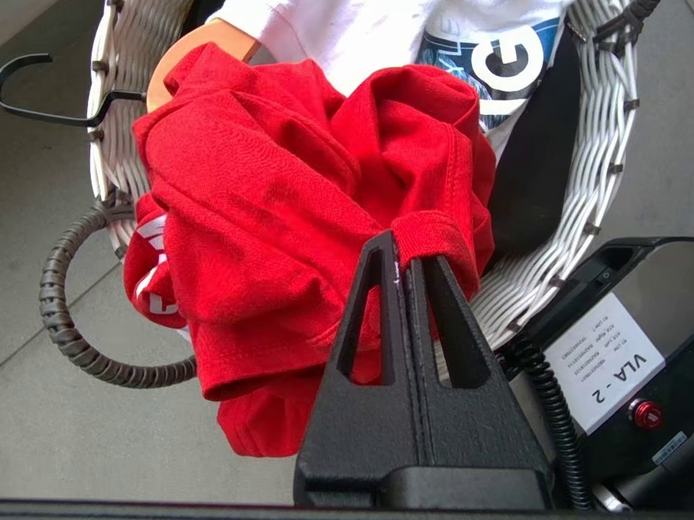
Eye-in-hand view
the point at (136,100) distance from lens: 0.317 meters
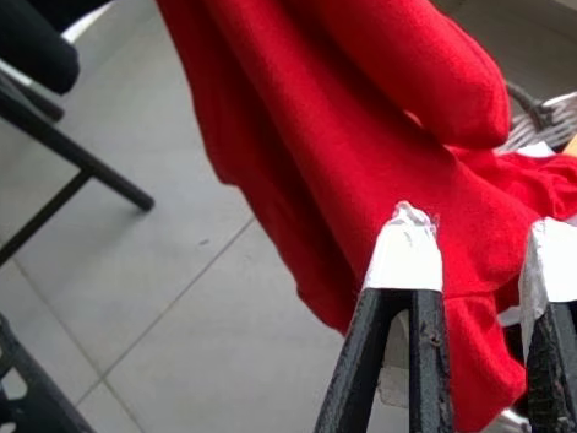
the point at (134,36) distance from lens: 1.776 meters
